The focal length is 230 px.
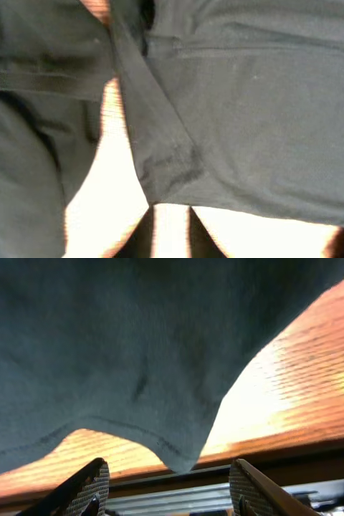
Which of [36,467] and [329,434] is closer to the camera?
[329,434]

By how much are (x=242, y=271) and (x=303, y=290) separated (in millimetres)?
22

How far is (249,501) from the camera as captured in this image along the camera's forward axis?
76mm

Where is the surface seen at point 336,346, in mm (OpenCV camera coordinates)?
(73, -18, 104)

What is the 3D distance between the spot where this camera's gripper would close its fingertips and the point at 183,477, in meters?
0.102

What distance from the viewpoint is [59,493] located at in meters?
0.063

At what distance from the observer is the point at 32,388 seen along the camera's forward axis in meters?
0.103

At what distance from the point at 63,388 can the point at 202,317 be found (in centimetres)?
7.3

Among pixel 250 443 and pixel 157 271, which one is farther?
pixel 250 443

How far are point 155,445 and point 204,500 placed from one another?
7.4 cm

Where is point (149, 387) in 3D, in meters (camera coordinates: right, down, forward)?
(-0.012, 0.000, 0.120)

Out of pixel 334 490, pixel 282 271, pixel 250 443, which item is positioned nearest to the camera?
pixel 282 271

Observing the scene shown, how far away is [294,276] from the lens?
7.8 centimetres

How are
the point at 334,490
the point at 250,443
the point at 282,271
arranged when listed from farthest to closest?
the point at 250,443
the point at 334,490
the point at 282,271

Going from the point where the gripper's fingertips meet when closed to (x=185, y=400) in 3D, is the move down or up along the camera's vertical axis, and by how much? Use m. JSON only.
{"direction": "up", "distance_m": 0.027}

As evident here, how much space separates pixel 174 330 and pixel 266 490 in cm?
6.7

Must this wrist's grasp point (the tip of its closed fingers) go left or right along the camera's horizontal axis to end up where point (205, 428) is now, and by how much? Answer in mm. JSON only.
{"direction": "right", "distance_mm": 23}

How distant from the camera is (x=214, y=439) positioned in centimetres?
16.1

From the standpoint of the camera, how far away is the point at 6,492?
9.58 inches

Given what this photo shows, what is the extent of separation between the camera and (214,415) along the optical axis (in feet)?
0.459

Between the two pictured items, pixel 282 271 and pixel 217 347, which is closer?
pixel 282 271

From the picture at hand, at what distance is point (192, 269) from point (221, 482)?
0.147m

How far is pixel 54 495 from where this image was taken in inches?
2.44

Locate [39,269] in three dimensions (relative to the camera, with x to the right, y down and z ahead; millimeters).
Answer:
(-44, -39, 76)

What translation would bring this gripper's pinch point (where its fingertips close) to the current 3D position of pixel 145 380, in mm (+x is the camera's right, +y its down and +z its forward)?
(-12, -37, 22)

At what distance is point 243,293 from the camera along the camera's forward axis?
0.279 feet

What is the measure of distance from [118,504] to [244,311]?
0.193 metres
